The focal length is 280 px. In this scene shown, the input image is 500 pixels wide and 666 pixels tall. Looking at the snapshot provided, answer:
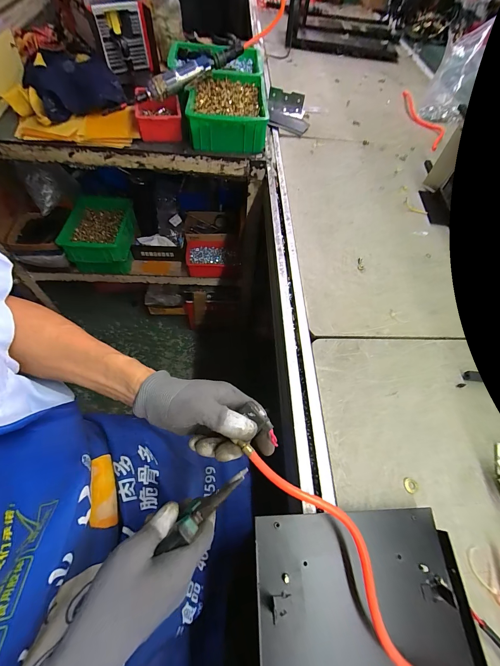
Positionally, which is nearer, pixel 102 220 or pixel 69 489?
pixel 69 489

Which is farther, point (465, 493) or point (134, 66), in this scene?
point (134, 66)

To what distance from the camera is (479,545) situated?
1.006 ft

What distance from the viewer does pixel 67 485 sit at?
271 mm

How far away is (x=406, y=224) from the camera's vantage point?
0.587 m

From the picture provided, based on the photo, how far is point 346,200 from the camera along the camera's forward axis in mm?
613

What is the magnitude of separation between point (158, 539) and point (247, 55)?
1.154 metres

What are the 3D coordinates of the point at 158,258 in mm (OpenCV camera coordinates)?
(-324, -265, 979)

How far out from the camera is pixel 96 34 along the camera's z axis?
0.598 metres

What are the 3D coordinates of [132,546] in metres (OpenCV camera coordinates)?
(-0.106, 0.193, 0.248)

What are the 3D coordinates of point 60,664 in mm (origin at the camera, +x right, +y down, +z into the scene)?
(-133, 234, 194)

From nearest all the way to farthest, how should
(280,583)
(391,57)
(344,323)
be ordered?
(280,583) → (344,323) → (391,57)

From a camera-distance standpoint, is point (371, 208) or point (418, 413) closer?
point (418, 413)

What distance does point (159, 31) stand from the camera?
0.791 metres

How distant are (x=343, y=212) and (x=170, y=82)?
47.6cm

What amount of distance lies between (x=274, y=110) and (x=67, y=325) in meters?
0.852

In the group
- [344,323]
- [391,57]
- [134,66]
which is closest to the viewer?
[344,323]

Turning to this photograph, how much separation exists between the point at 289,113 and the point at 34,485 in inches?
39.76

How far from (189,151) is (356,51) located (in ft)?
3.552

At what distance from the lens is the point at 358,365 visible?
41.0cm

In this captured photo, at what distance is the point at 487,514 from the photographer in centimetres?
32.3

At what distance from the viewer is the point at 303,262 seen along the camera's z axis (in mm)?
506

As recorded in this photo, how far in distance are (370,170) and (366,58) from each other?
91.2 cm
